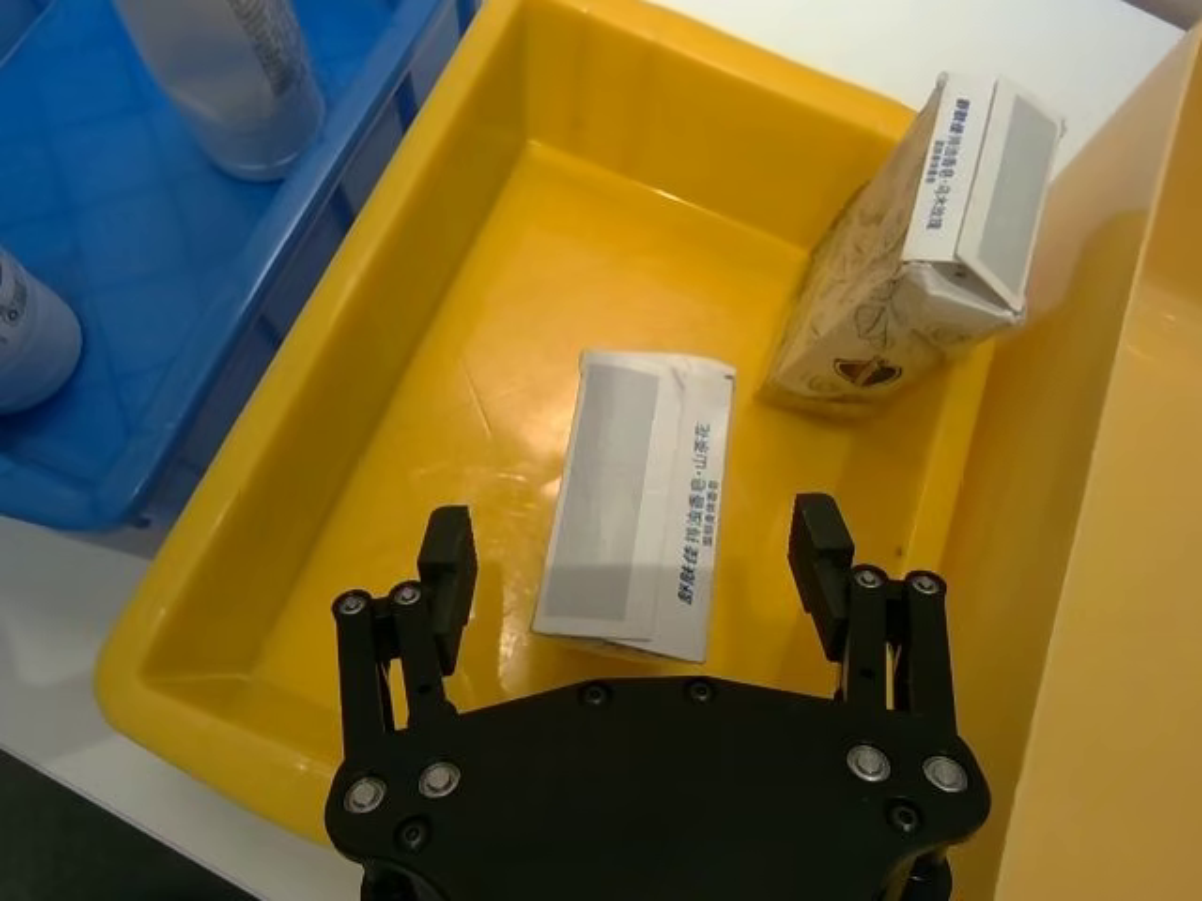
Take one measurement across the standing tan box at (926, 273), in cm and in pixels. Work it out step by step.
Actual size ≈ 10.2 cm
Edge pixels: (835, 411), (1039, 104)
Size in the image = √((1039 - 835)² + (411 - 104)²) = 369 px
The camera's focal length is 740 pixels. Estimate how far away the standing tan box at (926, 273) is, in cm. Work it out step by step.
Distance = focal length · actual size / size in the image = 740 · 10.2 / 369 = 20.5 cm
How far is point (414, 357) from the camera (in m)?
0.256
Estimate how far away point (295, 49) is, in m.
0.229
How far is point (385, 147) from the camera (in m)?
0.228
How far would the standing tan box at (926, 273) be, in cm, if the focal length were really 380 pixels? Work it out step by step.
Distance = focal length · actual size / size in the image = 380 · 10.2 / 369 = 10.5 cm
